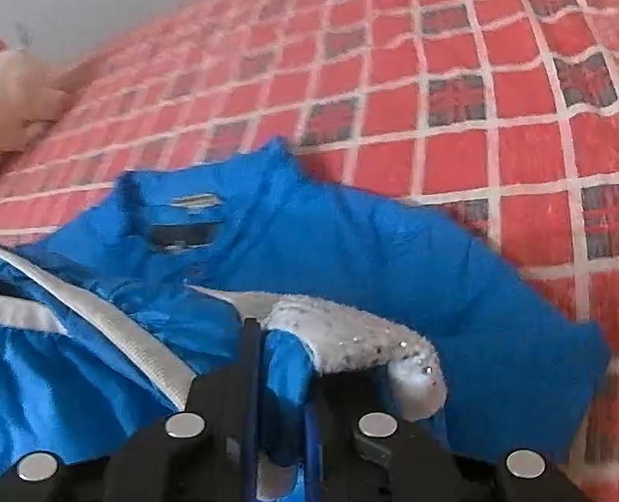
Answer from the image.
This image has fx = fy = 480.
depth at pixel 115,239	35.4 centimetres
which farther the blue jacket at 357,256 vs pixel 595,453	the blue jacket at 357,256
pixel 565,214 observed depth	21.8 centimetres
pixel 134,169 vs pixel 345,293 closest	pixel 345,293
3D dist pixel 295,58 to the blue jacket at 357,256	22.3 centimetres
